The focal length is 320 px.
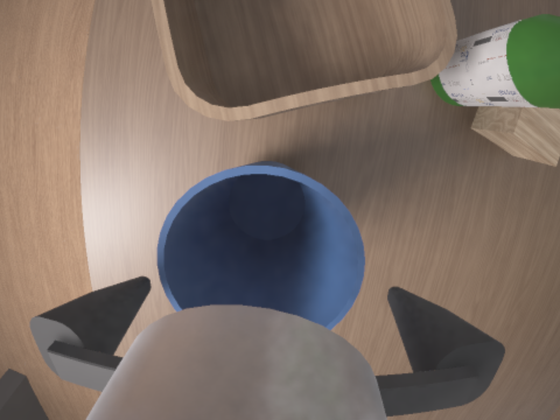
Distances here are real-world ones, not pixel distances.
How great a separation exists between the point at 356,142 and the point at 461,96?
8.0 centimetres

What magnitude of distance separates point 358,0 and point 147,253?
24.3 cm

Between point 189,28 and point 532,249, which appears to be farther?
point 532,249

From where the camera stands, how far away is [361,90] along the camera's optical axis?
12.4 cm

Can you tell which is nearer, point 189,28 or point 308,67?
point 189,28

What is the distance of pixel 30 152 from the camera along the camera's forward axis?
2.794 ft

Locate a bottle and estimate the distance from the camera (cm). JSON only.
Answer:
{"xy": [544, 63], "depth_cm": 9.2}

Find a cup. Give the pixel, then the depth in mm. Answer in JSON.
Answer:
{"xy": [263, 245], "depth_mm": 220}

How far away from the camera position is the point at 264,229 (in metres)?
0.225

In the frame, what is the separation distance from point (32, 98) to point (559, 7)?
1277mm

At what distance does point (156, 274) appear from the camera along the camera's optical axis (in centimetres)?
24.0

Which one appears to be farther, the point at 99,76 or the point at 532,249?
the point at 532,249

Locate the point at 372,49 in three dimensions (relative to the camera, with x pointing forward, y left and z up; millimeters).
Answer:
(191, -62, 109)

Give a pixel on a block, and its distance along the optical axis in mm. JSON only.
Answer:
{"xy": [525, 131], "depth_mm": 158}

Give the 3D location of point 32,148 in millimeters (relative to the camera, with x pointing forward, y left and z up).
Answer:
(849, 851, 208)

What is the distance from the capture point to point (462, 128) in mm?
209

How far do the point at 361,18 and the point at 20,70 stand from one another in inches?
46.07

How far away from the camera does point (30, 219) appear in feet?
3.020

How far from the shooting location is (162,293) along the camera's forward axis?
24.5 cm

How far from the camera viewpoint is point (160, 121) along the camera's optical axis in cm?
20.7
